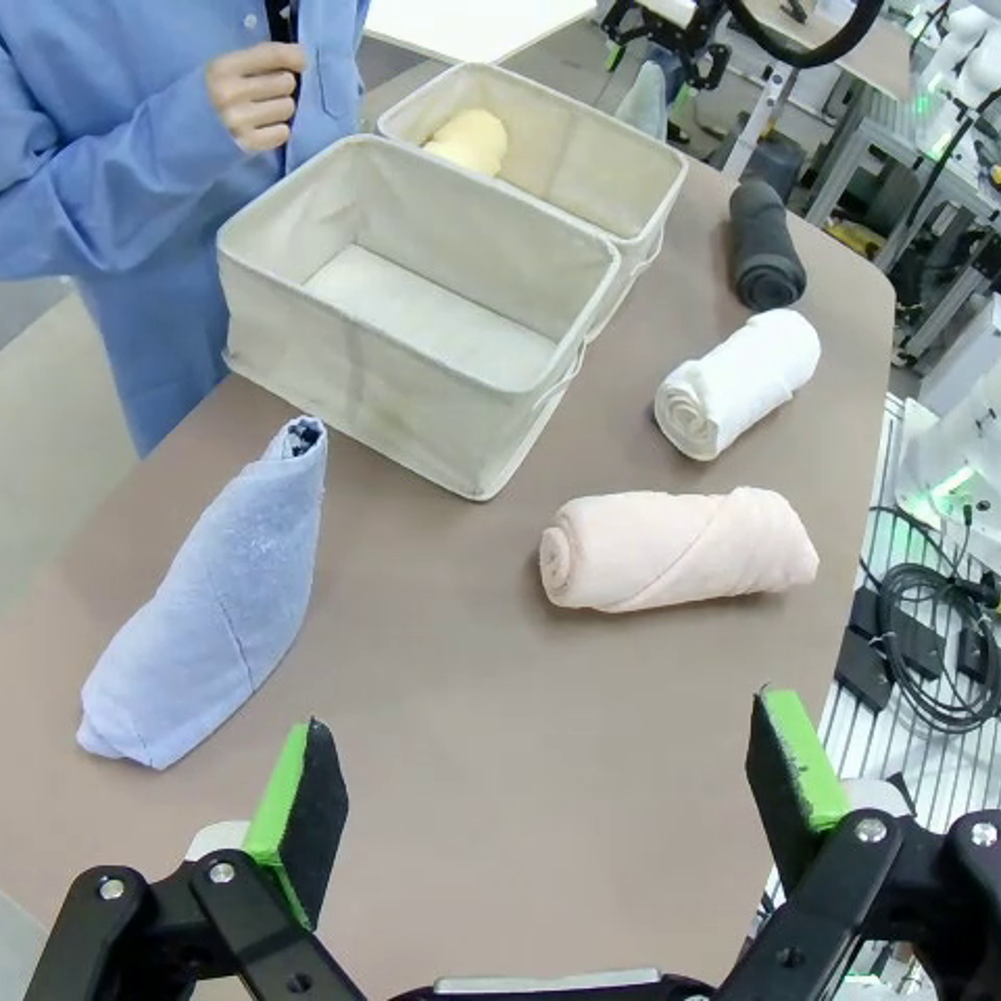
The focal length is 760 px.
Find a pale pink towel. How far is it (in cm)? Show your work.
Pixel: (622, 551)
Endpoints: (672, 494), (683, 600)
Span in pixels = sqrt((683 - 672)^2 + (600 - 494)^2) = 107 px
Physical span ≈ 8.3 cm
Distance from the camera = focal length * physical span / span in pixels = 760 * 8.3 / 107 = 59.0 cm
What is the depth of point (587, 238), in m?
0.627
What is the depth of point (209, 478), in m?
0.584
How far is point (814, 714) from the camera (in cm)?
58.4
